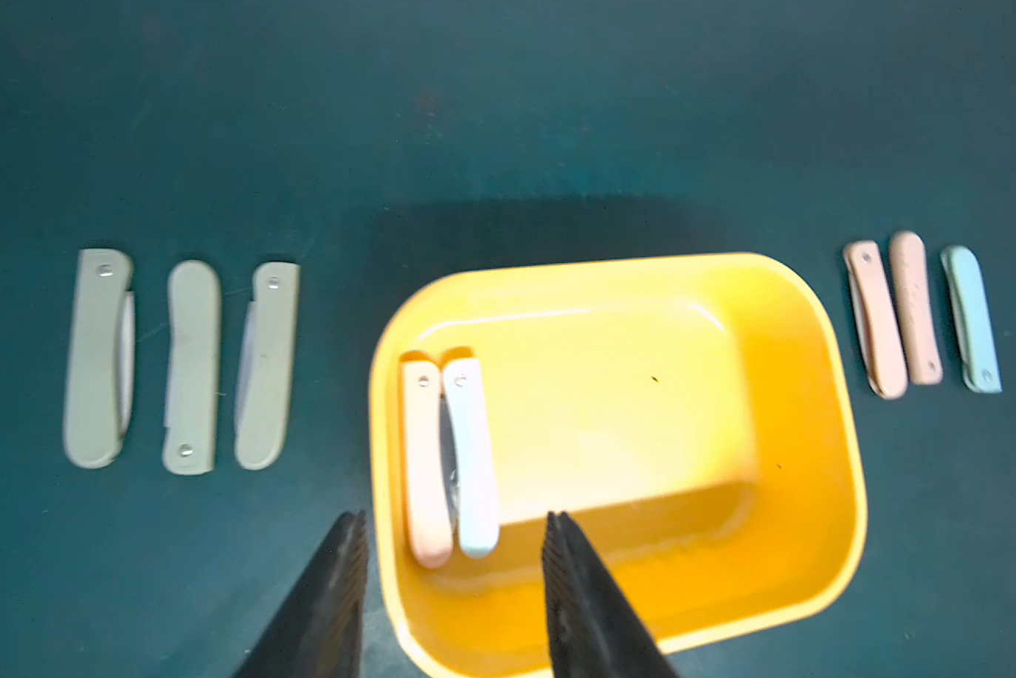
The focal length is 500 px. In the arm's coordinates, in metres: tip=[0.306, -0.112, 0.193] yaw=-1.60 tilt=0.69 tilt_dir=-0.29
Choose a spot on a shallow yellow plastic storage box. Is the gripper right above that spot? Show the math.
Shallow yellow plastic storage box: pixel (666, 385)
Where the gripper would land: (395, 441)
Offset right in the image ≈ 0.162 m
Offset up in the image ≈ 0.024 m
Image right, in the arm's axes = (cos(yaw), sin(yaw)) = (cos(-1.60), sin(-1.60)) = (-0.029, -1.000)
Image up, in the arm's axes = (-sin(yaw), cos(yaw)) = (1.000, -0.029)
Move = offset right * image right + offset up * image up = 0.162 * (-0.029, -1.000) + 0.024 * (1.000, -0.029) = (0.019, -0.163) m
Goal = tip + move = (0.306, -0.112) + (0.019, -0.163) = (0.325, -0.275) m
Distance to move = sqrt(0.019^2 + (-0.163)^2) = 0.164 m
Lined up (within 0.02 m)? 0.164 >= 0.02, so no
